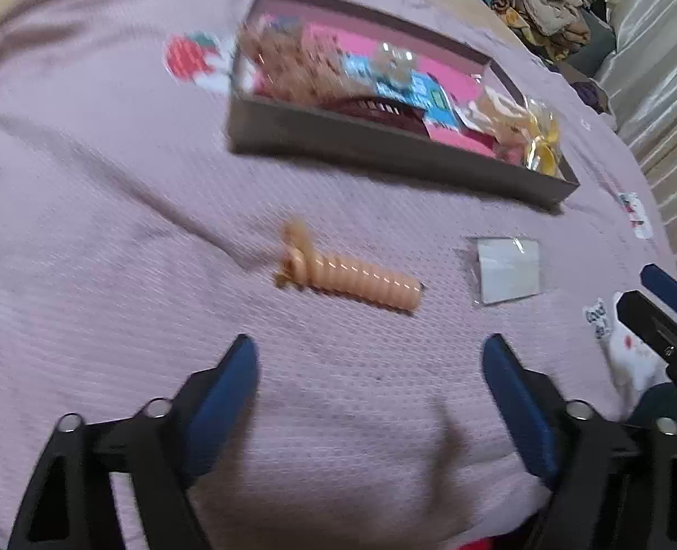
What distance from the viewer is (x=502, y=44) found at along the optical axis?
0.548m

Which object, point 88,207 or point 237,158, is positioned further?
point 237,158

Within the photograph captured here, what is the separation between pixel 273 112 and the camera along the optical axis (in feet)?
0.528

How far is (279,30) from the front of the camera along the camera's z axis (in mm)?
184

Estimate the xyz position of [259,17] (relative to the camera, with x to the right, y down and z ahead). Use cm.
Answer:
(-8.5, -25.3, 26.4)

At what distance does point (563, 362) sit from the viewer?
20.2cm

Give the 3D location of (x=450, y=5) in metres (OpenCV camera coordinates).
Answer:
(0.259, -0.650, 0.605)

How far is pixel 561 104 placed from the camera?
477 mm

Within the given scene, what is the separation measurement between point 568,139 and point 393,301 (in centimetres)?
43.4

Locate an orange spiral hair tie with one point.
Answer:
(347, 276)

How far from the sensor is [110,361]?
0.116 m

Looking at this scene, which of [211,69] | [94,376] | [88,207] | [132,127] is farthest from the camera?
[211,69]

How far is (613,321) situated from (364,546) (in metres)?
0.297

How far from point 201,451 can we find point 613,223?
48.1 centimetres

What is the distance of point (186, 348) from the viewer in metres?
0.130

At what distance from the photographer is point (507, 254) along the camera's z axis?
0.666 ft

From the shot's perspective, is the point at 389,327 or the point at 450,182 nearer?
the point at 389,327

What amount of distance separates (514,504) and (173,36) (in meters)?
0.427
